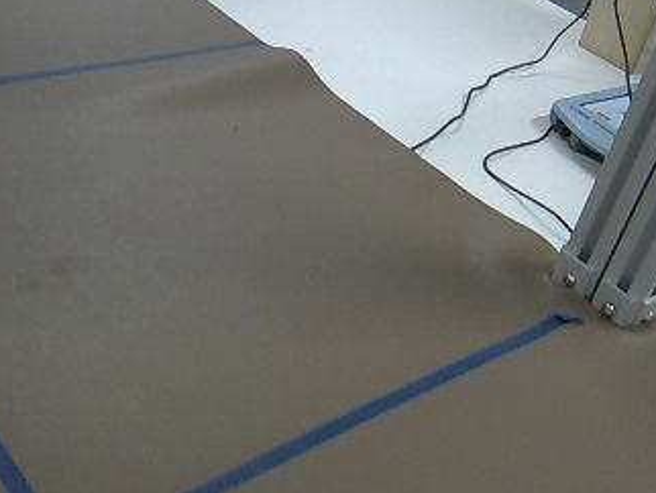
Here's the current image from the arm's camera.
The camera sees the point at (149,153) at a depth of sixty-seven centimetres.
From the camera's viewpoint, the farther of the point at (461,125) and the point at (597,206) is the point at (461,125).
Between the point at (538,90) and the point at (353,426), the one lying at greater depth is the point at (538,90).
